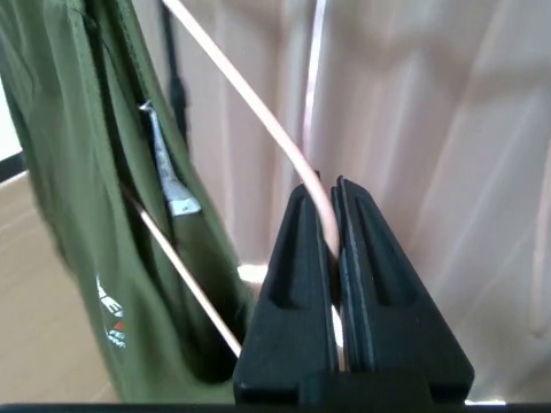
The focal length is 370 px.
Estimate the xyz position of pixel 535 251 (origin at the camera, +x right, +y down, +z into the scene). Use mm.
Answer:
(500, 88, 680)

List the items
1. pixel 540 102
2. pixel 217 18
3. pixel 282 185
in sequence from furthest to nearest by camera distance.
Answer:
pixel 282 185, pixel 217 18, pixel 540 102

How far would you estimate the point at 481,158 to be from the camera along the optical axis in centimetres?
63.1

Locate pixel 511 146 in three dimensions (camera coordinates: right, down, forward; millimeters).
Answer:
(391, -100, 590)

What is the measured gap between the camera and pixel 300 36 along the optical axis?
0.658 metres

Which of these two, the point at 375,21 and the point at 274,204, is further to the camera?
the point at 274,204

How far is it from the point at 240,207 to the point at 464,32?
2.301 feet

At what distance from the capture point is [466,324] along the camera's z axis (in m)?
0.910

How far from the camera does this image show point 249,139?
87.1 cm

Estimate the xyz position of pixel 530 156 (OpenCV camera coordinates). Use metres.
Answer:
(0.420, -0.082, 0.583)

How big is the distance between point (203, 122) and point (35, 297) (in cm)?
82.1

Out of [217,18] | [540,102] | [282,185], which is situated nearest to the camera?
[540,102]

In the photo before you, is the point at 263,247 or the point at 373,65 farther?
the point at 263,247

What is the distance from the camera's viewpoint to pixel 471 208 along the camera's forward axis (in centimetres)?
70.2

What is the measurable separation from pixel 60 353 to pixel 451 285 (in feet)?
3.543

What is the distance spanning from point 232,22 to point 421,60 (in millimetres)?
341

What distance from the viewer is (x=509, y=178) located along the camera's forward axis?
2.049 ft

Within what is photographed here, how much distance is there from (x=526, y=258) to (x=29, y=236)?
1531 millimetres

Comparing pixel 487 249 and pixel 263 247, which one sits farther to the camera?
pixel 263 247

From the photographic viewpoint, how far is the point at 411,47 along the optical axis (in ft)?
1.885

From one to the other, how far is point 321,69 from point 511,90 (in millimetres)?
309

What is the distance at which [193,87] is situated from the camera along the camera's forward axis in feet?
2.847

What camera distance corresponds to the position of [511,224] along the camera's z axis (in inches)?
26.51
